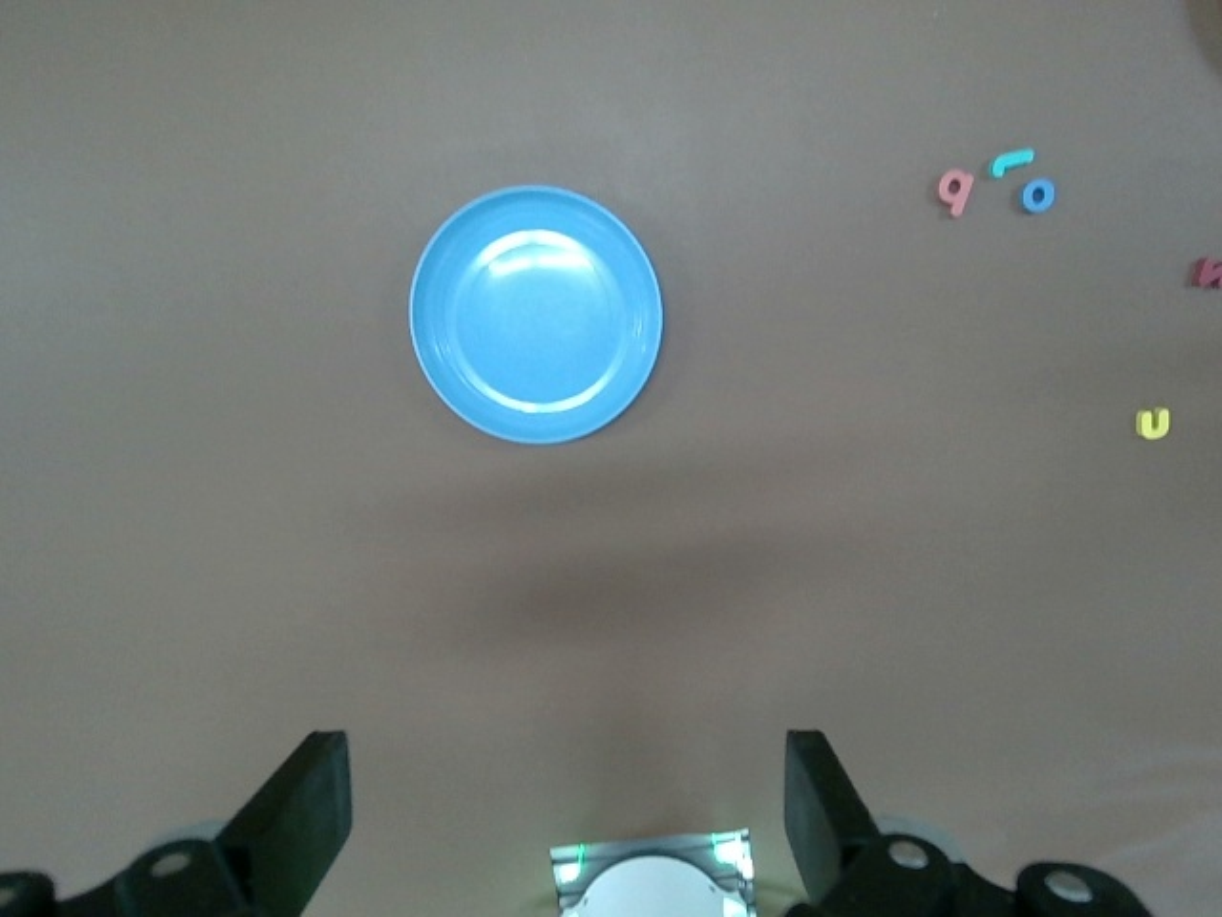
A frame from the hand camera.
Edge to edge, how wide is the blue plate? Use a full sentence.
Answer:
The blue plate is approximately 7.8 inches in width.
